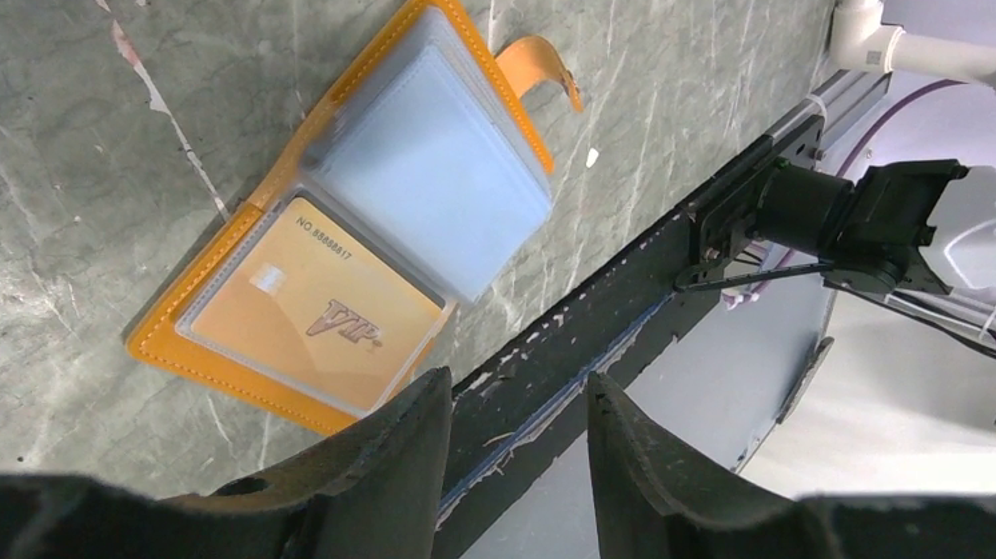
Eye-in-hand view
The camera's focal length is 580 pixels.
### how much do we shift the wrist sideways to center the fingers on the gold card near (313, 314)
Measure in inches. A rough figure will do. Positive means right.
-3

